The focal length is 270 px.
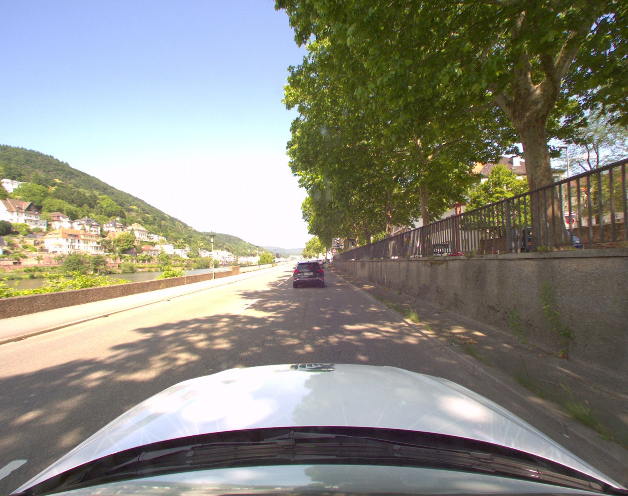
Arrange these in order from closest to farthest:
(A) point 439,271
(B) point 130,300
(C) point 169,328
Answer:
(C) point 169,328 → (A) point 439,271 → (B) point 130,300

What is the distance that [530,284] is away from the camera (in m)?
4.36

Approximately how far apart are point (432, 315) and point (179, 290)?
14761 millimetres

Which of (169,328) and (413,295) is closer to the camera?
(169,328)

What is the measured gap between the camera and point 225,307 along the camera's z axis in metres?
9.28

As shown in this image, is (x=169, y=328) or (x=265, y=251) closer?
(x=169, y=328)

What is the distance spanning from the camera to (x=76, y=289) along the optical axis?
12.5 m

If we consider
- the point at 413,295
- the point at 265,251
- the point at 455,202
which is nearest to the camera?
the point at 413,295

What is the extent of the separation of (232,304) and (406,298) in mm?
6262

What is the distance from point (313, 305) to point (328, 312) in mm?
1393

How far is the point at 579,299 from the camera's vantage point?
3557 mm

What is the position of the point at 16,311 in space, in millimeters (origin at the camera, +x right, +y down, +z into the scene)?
(-9793, 2067, 8700)

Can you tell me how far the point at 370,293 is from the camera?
1152 cm

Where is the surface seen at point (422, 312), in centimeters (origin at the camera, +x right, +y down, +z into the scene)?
(283, 168, 714)

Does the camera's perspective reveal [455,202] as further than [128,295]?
Yes

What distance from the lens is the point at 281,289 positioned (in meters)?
14.6

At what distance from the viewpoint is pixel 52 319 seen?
806 centimetres

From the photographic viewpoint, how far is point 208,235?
2611cm

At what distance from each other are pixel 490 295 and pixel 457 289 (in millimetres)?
1217

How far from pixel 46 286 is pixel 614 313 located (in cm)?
1694

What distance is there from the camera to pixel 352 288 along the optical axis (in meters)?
14.6

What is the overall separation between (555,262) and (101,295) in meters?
15.7

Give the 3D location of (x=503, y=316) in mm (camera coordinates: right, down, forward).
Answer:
(3192, 1150, 4649)
